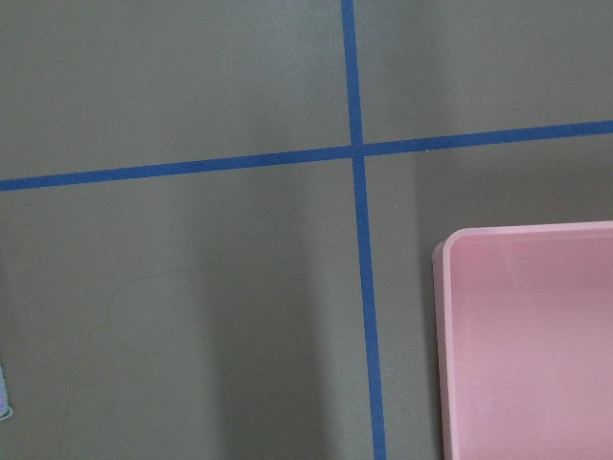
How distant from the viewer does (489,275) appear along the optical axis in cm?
35.4

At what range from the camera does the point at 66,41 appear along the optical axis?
1.327ft

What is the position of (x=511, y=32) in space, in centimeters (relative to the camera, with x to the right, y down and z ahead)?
(16.5, -15.9, 35.8)

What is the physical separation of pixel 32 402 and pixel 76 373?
5.3 centimetres

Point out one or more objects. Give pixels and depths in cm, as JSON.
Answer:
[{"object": "pink bin", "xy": [526, 336], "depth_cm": 35.1}]

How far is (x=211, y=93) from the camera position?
0.387 meters

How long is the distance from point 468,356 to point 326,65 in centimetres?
26.7

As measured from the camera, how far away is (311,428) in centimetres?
37.3

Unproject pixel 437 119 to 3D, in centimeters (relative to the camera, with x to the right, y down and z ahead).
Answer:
(10.6, -9.0, 36.4)

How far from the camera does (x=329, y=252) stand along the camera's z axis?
0.373 metres

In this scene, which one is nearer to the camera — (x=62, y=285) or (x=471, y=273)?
(x=471, y=273)

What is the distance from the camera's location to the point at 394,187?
0.368m

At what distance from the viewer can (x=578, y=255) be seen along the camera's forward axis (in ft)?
1.137

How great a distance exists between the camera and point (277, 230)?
37.9 centimetres

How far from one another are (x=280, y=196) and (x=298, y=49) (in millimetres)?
127

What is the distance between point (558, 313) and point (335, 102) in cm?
24.7

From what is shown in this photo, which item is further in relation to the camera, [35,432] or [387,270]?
[35,432]
